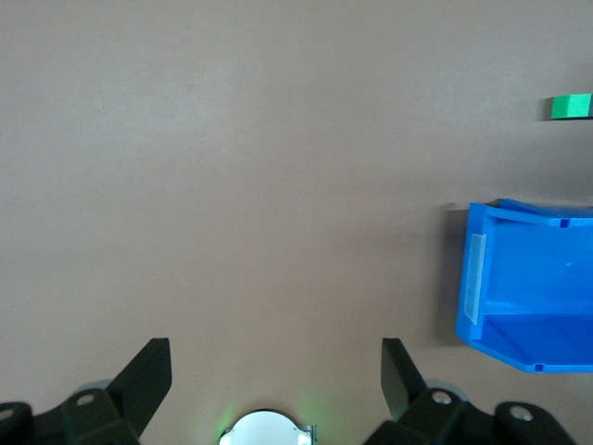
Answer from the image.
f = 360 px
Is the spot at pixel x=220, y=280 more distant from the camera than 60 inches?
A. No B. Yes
A
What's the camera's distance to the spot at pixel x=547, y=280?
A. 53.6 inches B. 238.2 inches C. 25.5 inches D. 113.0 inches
C
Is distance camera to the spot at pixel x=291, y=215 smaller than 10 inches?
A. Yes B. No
B
